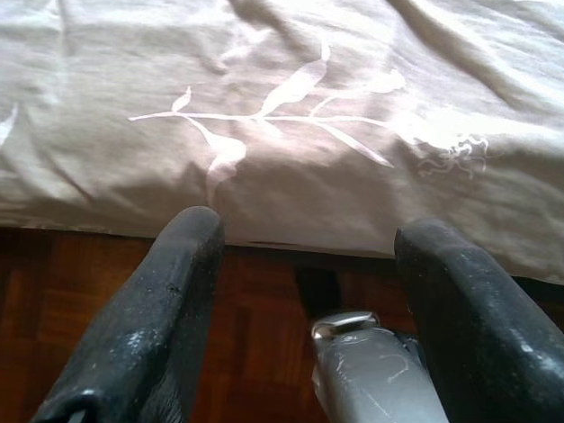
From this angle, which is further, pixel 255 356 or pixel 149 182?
pixel 255 356

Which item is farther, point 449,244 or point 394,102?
point 394,102

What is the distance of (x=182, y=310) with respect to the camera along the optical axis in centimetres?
6.2

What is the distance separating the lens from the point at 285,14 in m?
0.244

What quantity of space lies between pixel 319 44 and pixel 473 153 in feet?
0.405

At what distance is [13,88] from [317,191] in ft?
0.759

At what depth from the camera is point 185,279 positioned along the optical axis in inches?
2.57

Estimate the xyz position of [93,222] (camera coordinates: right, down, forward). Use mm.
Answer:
(-148, 9, 282)

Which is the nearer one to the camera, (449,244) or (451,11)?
(449,244)

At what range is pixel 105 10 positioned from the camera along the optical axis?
0.842ft

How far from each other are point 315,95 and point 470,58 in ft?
0.344

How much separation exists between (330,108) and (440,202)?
9.7 cm

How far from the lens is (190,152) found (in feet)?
0.802

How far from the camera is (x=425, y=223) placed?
90 millimetres

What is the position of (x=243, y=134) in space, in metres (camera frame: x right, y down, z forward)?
(-0.026, -0.051, 0.240)

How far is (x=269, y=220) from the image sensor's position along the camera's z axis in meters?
0.263

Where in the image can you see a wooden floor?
(76, 292)

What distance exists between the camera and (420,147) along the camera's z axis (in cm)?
23.1
